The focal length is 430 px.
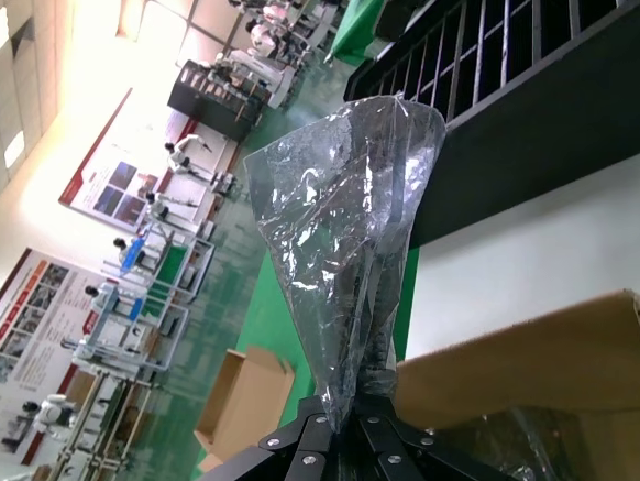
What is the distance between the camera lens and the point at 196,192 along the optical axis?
747.8 centimetres

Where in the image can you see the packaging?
(346, 212)

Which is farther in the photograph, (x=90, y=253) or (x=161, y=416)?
(x=90, y=253)

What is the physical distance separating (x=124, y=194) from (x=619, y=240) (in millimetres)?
7554

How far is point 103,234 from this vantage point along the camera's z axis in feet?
22.22

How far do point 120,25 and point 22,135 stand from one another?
8.557ft

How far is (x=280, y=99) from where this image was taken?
259.66 inches

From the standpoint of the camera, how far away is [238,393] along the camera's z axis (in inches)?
42.63

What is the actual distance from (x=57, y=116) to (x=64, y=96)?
0.35m

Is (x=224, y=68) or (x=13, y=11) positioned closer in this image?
(x=13, y=11)

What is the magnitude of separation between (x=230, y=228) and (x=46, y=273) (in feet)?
8.97

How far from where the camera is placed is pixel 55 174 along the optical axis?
6699 mm

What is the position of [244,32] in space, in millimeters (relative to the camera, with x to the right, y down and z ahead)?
(-1241, -3433, 7052)

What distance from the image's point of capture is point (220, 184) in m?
7.40

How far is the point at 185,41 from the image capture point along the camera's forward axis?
731.4 cm

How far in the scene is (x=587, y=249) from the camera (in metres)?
0.42

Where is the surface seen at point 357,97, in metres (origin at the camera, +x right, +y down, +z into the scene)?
(0.070, -0.263, 0.788)
